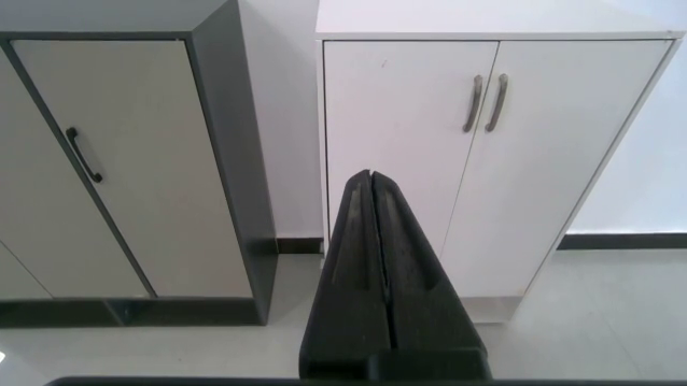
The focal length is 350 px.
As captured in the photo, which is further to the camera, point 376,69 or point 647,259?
point 647,259

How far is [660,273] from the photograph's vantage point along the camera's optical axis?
110.9 cm

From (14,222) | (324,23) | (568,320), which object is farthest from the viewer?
(568,320)

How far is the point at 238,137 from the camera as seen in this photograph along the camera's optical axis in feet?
2.360

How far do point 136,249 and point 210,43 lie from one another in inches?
18.75

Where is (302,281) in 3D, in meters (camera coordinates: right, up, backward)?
(-0.126, -0.270, -1.070)

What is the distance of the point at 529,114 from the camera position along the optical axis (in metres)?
0.558

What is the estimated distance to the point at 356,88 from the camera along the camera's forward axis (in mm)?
526

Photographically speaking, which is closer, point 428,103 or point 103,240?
point 428,103

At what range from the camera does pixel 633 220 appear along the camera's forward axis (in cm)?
112.8

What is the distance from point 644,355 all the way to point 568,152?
0.733 m

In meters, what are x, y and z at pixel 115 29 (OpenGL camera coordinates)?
(-0.322, 0.232, -0.496)

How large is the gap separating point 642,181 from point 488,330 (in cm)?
63.5

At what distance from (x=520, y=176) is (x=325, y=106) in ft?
1.242

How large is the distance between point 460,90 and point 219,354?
85.3 centimetres

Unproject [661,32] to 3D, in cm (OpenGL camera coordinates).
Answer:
(43.7, 22.0, -48.3)

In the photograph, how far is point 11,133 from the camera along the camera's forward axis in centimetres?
57.4

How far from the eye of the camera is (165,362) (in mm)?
892

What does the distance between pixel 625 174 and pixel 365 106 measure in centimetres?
91.2

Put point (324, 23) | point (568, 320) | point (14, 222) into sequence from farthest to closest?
point (568, 320) → point (14, 222) → point (324, 23)

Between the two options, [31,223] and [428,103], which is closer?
[428,103]

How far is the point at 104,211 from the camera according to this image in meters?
0.684

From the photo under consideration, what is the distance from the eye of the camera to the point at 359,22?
514 mm
